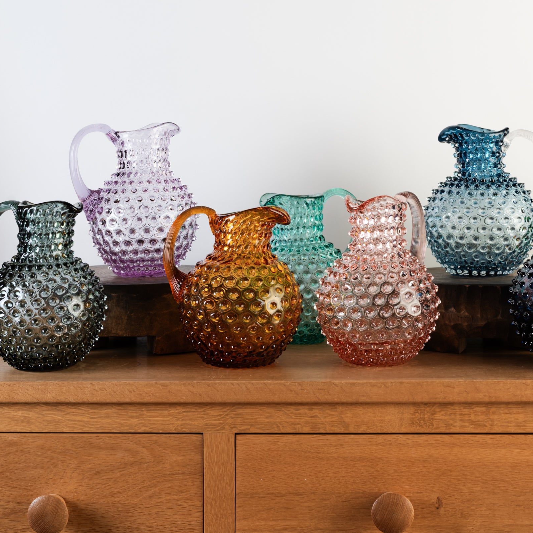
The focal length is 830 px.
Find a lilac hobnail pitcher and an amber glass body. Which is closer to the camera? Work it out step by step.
Lilac hobnail pitcher: at (135, 200), depth ≈ 125.2 cm
Amber glass body: at (237, 289), depth ≈ 111.2 cm
Comparison: 111.2 < 125.2
Closer: amber glass body
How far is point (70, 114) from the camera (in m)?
1.57
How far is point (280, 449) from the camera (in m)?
1.08
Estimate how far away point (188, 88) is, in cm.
156.1
